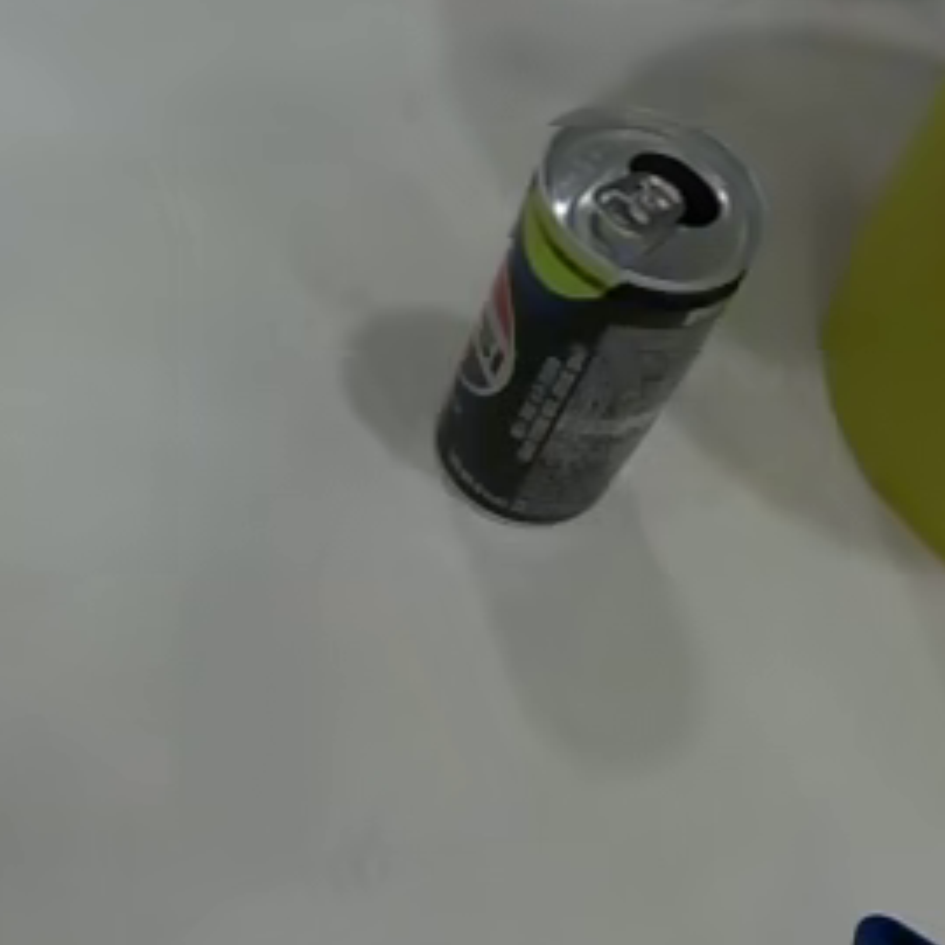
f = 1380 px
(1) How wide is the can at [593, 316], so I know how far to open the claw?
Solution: roughly 1.9 inches
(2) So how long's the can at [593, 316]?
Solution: roughly 4.3 inches
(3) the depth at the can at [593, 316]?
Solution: roughly 11.8 inches
